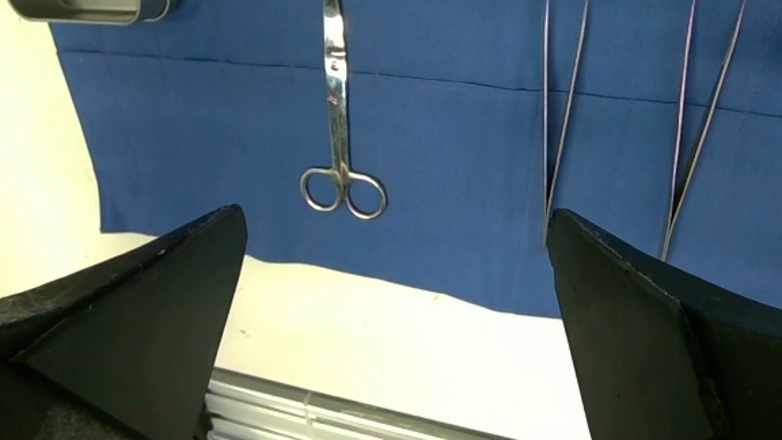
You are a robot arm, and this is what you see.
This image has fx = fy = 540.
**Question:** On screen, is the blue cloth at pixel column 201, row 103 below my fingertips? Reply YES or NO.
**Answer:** NO.

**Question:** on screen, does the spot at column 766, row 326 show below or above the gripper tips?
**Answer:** Below.

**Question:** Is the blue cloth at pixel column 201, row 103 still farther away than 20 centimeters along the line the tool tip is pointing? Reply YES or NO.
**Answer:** NO.

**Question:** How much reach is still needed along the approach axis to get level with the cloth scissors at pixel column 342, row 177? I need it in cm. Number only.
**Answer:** 10.1

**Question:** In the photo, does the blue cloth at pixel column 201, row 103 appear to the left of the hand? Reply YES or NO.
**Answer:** YES.

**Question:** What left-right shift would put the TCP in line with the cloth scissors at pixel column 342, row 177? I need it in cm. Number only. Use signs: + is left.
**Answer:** 3.5

